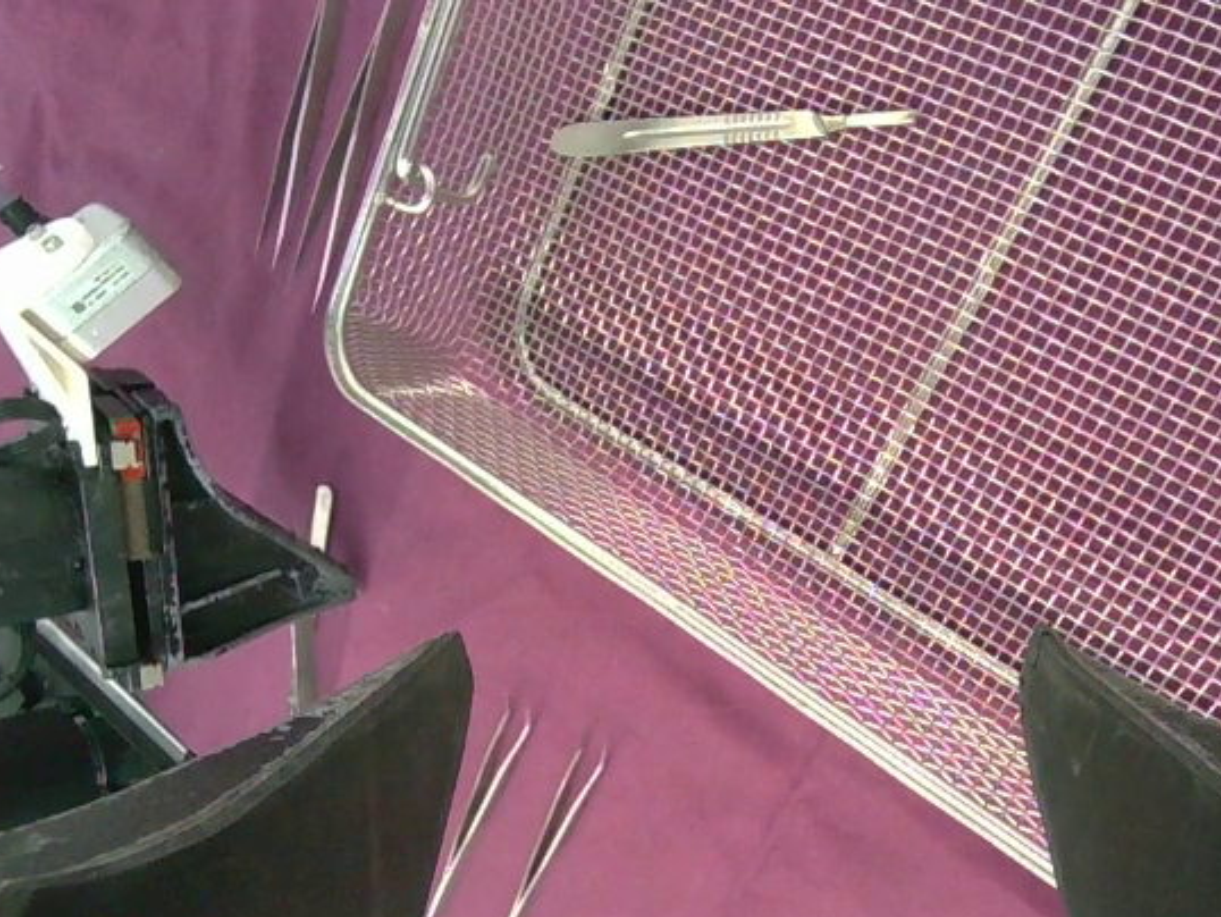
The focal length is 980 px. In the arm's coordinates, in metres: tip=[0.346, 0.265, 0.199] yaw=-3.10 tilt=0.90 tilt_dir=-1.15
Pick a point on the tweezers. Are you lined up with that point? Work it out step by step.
Tweezers: pixel (493, 770)
Where the gripper would land, going straight down: (986, 559)
Error right in the image ≈ -0.201 m
Error up in the image ≈ -0.097 m
Image right, in the arm's axes = (cos(yaw), sin(yaw)) = (cos(-3.10), sin(-3.10)) = (-0.999, -0.042)
Image up, in the arm's axes = (-sin(yaw), cos(yaw)) = (0.042, -0.999)
Move = error right · image right + error up · image up = -0.201 · (-0.999, -0.042) + (-0.097) · (0.042, -0.999) = (0.197, 0.105) m
Target = tip + move = (0.346, 0.265) + (0.197, 0.105) = (0.543, 0.370) m
Distance to move = √(0.197² + 0.105²) = 0.223 m
Lined up (within 0.02 m)? 0.223 ≥ 0.02, so no
